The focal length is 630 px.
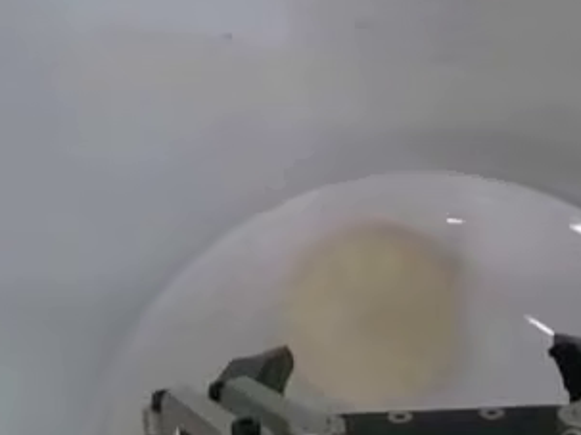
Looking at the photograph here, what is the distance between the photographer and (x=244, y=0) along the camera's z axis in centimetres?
33.7

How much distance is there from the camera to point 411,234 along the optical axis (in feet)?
0.987

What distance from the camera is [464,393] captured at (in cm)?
29.5

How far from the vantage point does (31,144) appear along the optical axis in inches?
13.04

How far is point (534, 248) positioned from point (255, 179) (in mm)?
142

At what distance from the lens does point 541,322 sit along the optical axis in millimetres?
296

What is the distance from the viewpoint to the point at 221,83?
33.1 centimetres

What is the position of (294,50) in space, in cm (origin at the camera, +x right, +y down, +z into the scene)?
(0.3, -8.7, 33.1)

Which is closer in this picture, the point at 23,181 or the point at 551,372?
the point at 551,372

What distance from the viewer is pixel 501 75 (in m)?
0.323

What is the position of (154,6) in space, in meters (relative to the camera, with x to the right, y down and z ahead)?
(-0.069, -0.109, 0.339)

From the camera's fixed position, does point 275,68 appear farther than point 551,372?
Yes

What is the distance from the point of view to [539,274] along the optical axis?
0.975ft

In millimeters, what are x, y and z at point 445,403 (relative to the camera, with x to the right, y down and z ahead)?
(74, 89, 295)

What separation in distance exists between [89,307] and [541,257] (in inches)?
8.63

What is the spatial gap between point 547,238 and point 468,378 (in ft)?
0.258

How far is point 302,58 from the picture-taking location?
33.1 cm

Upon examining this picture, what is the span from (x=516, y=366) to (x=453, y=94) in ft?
0.467

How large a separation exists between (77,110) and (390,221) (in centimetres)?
16.5

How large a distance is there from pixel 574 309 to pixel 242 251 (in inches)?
6.44
